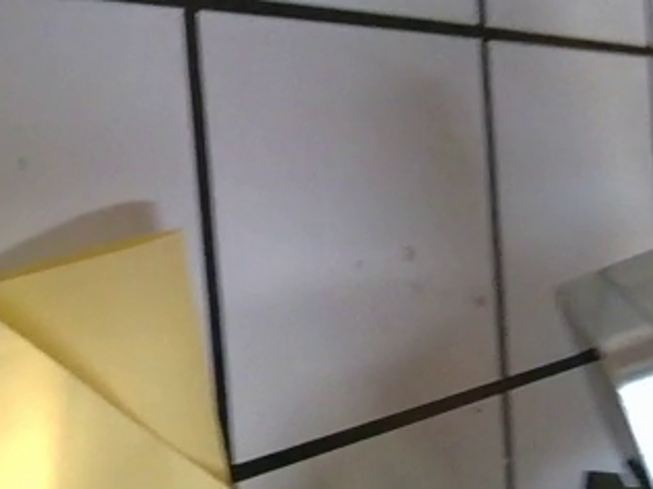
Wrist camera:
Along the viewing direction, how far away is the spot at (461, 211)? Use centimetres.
22.8 centimetres

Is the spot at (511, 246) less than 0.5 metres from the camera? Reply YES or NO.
YES

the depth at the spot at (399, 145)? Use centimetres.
21.1 centimetres

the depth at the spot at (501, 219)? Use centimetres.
24.0 centimetres

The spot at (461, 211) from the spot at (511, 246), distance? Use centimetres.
2.5 centimetres

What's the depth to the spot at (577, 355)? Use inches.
10.5 inches

